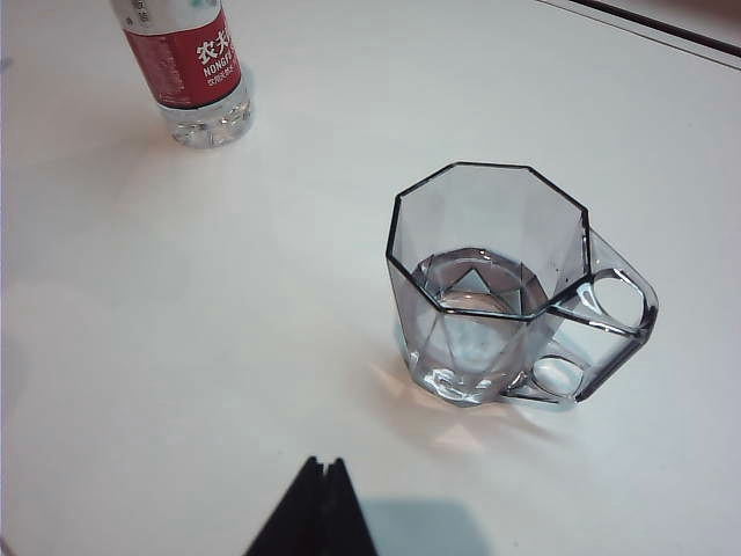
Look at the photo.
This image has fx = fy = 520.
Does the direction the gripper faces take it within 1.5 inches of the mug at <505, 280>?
No.

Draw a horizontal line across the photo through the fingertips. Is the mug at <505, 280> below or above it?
Above.

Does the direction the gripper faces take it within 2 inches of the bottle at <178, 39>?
No.

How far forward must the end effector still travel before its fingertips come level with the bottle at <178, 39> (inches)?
11.2 inches.

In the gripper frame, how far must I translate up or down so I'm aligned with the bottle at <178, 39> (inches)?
1.4 inches up.

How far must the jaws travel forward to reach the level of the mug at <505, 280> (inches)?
6.8 inches.

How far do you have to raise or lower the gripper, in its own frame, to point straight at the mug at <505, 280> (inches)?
2.5 inches down.

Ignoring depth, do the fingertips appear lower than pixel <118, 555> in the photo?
No.

